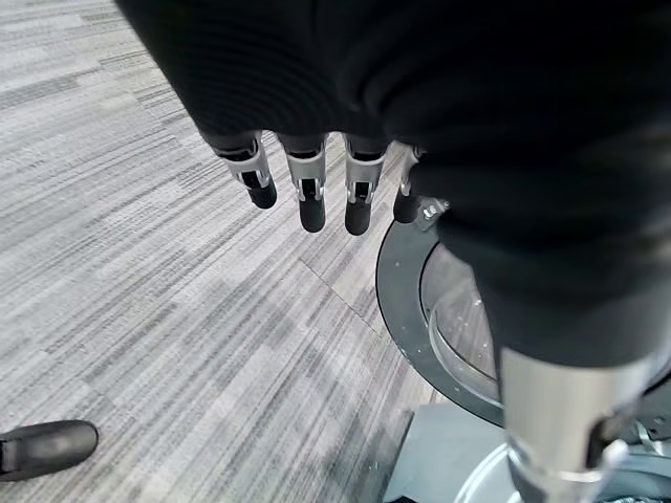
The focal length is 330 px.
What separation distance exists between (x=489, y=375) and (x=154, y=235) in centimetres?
56.2

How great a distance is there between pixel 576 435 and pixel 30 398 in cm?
54.3

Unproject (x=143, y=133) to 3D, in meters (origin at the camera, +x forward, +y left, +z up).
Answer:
(0.602, 0.363, 0.250)

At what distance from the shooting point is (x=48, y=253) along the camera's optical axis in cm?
45.5

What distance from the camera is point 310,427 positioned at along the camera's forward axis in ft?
1.956

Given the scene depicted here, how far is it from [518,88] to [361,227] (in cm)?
14.7

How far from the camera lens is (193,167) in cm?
64.2

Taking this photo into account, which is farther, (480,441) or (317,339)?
(317,339)

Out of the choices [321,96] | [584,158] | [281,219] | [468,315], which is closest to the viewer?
[584,158]

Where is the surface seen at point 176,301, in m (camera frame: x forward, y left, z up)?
(0.533, 0.267, -0.051)

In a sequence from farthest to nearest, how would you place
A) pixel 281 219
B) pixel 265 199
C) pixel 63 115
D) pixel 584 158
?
pixel 281 219, pixel 63 115, pixel 265 199, pixel 584 158

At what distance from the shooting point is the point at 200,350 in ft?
1.730

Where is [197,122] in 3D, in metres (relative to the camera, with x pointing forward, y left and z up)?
(0.078, 0.034, 0.035)

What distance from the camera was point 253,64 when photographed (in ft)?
0.197

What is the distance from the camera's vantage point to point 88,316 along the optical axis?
1.496 feet

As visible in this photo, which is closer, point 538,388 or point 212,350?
point 538,388

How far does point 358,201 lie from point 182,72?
0.107m

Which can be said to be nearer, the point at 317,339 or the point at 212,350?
the point at 212,350

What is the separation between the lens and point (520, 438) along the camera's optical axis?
0.119m

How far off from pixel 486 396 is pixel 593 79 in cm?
49.6

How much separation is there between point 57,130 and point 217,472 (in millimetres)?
581

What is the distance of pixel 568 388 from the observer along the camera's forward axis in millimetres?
90

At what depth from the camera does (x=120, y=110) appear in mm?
590
